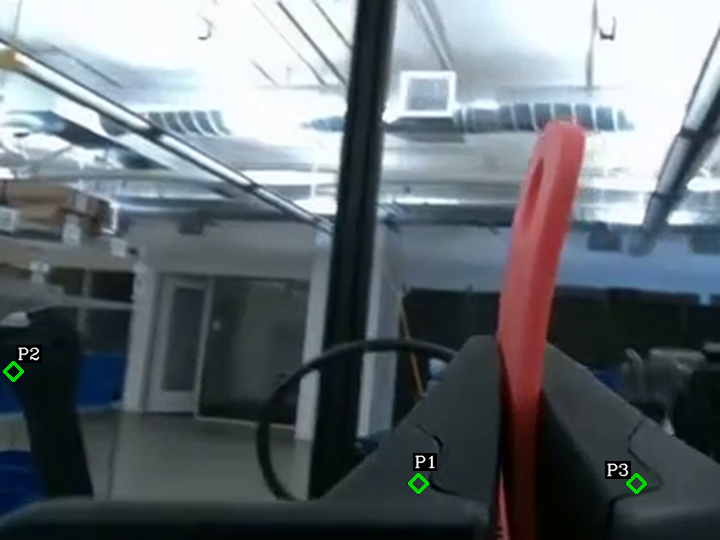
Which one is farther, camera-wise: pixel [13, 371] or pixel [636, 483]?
pixel [13, 371]
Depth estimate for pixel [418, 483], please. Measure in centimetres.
6.1 cm
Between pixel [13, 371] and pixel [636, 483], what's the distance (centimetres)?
68.3 cm
